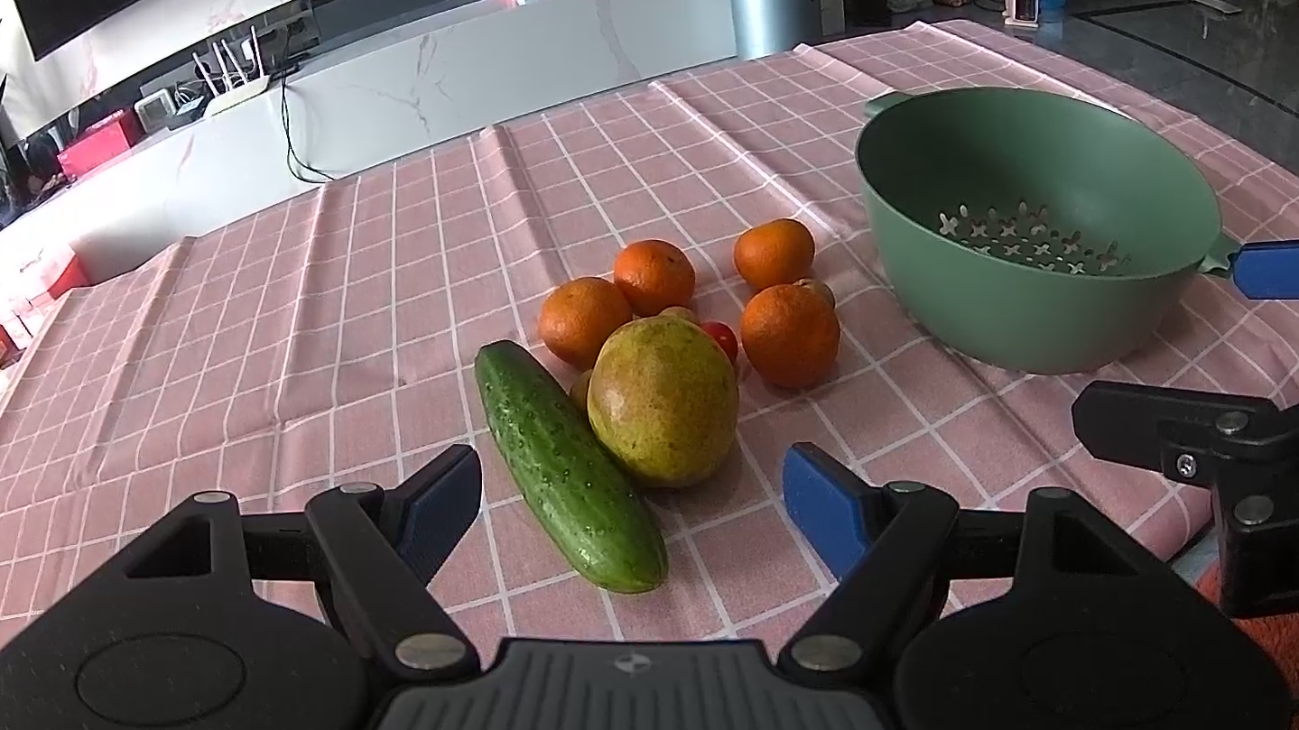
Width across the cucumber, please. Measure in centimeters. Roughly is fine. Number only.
4
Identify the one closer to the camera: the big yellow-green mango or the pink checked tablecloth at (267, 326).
big yellow-green mango
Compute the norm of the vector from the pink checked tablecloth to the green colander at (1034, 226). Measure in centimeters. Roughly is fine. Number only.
52
